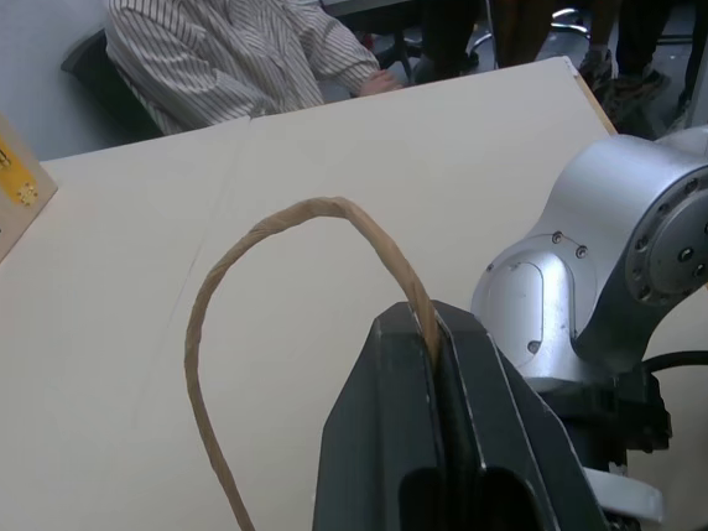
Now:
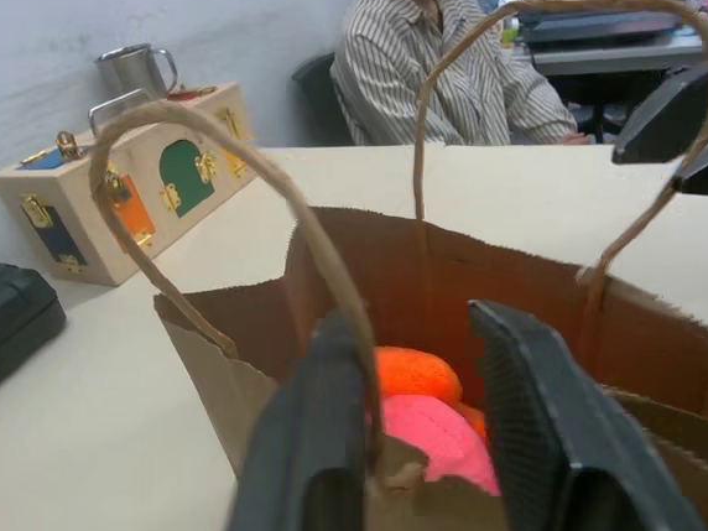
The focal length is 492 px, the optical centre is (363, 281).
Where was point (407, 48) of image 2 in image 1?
[187, 14]
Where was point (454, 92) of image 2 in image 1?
[252, 52]
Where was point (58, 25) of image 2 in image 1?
out of view
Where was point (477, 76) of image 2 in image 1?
[269, 30]
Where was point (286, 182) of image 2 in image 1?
moved
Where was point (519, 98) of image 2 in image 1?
[317, 45]
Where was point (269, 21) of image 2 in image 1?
[6, 5]
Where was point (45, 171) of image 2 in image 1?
out of view
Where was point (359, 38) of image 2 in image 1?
[127, 12]
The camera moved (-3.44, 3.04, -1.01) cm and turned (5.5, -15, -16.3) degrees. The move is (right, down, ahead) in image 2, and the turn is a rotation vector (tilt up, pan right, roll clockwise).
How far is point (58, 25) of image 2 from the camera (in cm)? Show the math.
Same point in image 1: out of view, so can't triangulate
Depth by eye ≈ 67.2 cm
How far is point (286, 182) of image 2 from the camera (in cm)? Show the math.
Same point in image 1: it moved, so can't triangulate
Depth by eye ≈ 10.7 cm
